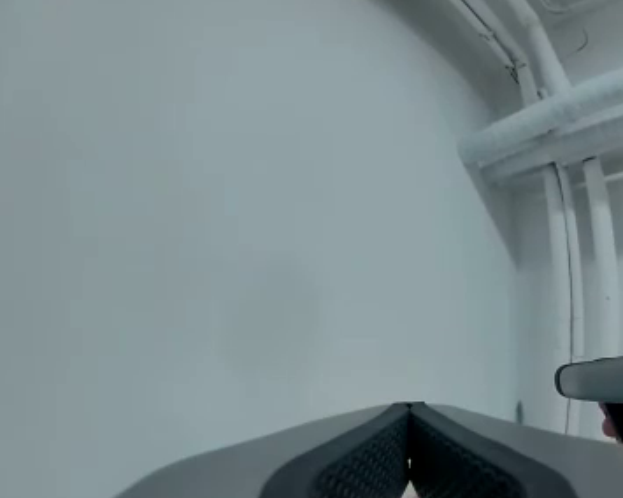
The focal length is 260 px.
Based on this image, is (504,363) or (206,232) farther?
(504,363)

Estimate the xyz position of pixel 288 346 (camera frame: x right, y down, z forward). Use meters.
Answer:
(-0.062, 0.232, 0.636)

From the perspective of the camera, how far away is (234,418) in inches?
21.73

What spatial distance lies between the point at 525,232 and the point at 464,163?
56.0 centimetres

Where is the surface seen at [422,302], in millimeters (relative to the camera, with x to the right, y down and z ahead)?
(366, 182, 828)

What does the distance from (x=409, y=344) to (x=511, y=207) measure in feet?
3.653

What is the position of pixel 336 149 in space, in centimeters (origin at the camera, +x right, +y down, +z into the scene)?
(6.4, -30.4, 80.6)

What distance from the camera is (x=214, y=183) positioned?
0.654 m

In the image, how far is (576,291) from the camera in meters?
0.697

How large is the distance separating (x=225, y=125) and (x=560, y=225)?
1.316 meters

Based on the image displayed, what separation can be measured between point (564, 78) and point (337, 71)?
3.045 ft

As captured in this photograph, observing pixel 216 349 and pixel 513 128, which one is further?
pixel 513 128

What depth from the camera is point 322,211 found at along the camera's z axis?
0.749 m

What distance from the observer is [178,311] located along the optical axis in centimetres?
56.9

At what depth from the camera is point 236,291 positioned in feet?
2.037

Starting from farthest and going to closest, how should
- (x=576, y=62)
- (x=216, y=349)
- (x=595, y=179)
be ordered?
(x=576, y=62), (x=595, y=179), (x=216, y=349)

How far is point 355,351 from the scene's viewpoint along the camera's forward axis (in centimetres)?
69.8

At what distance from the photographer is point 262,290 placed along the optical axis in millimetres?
645

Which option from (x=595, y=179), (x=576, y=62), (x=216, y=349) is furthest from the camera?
(x=576, y=62)

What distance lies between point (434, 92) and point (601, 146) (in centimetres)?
81.4

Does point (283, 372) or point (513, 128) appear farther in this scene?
point (513, 128)

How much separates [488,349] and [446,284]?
41.2 centimetres

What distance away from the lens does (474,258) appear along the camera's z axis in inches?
39.15
